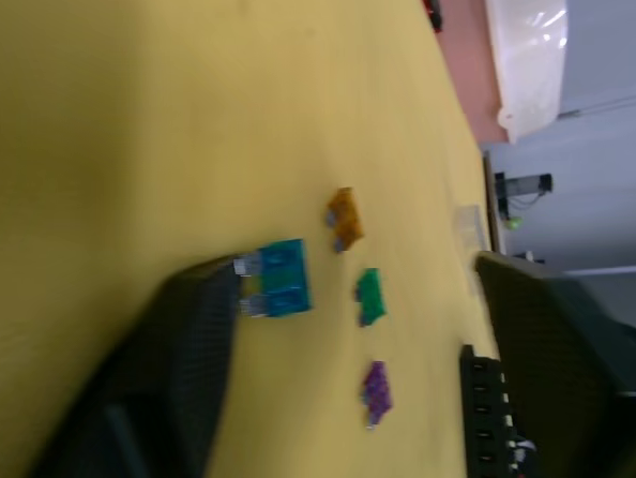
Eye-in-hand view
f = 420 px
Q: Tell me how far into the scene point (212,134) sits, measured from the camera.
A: Point (212,134) sits about 0.093 m away.
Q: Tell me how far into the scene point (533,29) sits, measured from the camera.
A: Point (533,29) sits about 0.498 m away.
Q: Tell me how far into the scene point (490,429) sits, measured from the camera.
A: Point (490,429) sits about 0.284 m away.
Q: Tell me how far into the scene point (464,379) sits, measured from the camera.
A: Point (464,379) sits about 0.297 m away.
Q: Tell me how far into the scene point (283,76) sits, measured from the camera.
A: Point (283,76) sits about 0.123 m away.
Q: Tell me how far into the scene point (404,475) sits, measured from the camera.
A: Point (404,475) sits about 0.171 m away.
